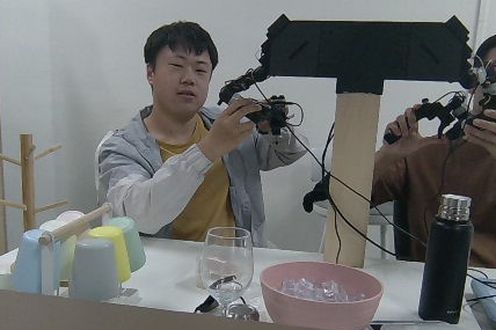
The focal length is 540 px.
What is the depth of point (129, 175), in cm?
140.1
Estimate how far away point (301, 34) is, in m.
1.172
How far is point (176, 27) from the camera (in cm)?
143.2
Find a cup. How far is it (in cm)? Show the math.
Location: (94, 279)
Endpoints: (72, 269), (116, 269)
Size in pixels = 116 - 72 = 44 px
Actual size: about 6.4 cm
Distance = focal length * actual size / size in pixels = 540 * 6.4 / 44 = 78.5 cm
